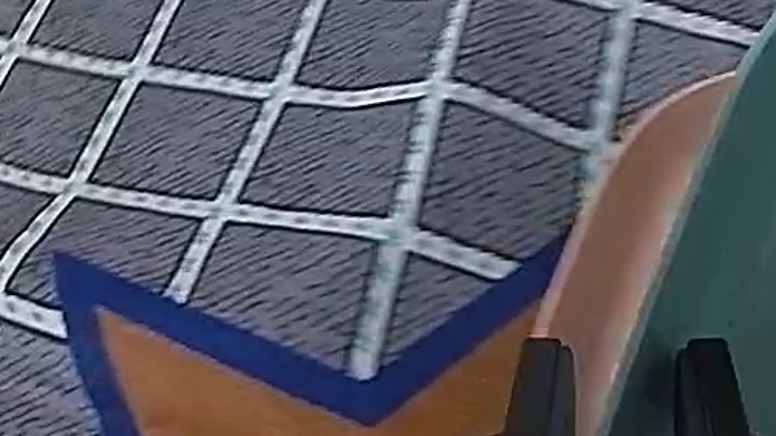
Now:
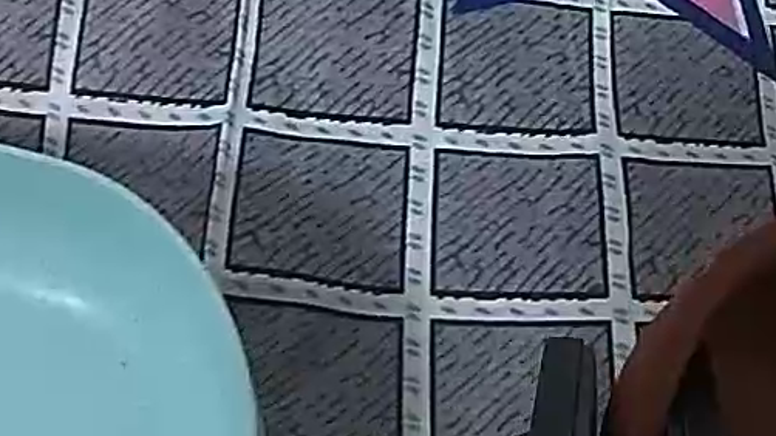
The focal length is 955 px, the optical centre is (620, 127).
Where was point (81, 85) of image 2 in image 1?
out of view
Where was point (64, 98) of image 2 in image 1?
out of view
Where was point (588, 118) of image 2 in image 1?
out of view
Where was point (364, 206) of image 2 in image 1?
out of view
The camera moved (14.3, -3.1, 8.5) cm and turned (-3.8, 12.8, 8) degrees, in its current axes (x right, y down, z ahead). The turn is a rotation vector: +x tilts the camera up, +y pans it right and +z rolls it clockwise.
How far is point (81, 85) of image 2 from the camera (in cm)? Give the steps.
Same point in image 1: out of view, so can't triangulate
Depth ≈ 18.4 cm
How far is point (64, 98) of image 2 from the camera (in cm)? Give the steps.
Same point in image 1: out of view, so can't triangulate
Depth ≈ 18.2 cm
